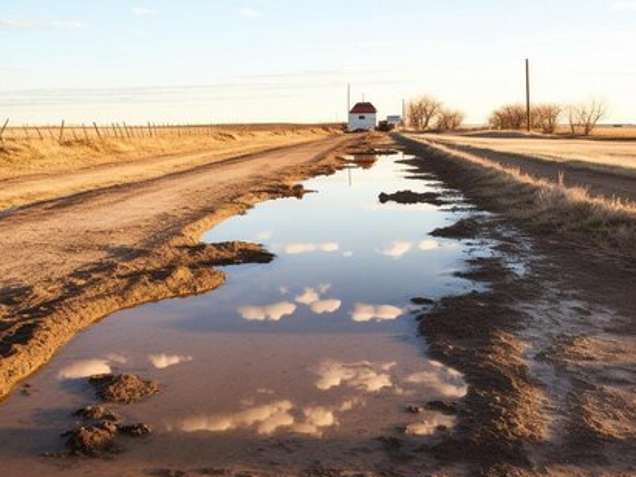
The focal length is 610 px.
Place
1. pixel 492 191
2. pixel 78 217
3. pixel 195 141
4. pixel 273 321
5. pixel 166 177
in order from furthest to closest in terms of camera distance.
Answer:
pixel 195 141
pixel 166 177
pixel 492 191
pixel 78 217
pixel 273 321

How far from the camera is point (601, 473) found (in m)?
3.31

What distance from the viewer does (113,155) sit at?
109 ft

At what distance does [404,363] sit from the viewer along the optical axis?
201 inches

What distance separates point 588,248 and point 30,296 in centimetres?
815

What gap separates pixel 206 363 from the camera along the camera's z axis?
5.16 metres

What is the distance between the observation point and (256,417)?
4.13 meters

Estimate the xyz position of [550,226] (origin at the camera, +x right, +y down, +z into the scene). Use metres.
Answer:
(4.52, -0.23, 11.69)

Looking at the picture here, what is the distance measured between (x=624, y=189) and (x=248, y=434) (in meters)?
16.1

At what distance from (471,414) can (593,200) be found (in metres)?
9.66

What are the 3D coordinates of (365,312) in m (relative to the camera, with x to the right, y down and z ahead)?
(0.53, 0.81, 6.66)

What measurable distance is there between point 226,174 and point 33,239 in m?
14.2

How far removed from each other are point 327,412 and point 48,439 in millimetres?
1781

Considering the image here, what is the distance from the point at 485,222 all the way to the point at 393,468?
9.88 m

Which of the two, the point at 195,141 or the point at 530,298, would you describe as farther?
the point at 195,141

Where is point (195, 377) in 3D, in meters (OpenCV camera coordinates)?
(-0.97, 1.10, 4.86)

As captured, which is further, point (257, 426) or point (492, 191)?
point (492, 191)

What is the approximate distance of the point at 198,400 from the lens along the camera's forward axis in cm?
442

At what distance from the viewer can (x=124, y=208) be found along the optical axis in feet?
44.9

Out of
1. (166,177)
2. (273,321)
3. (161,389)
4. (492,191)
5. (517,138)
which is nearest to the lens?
(161,389)

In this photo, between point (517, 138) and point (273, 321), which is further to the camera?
point (517, 138)

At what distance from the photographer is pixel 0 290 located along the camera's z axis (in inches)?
271

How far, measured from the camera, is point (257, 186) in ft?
64.0
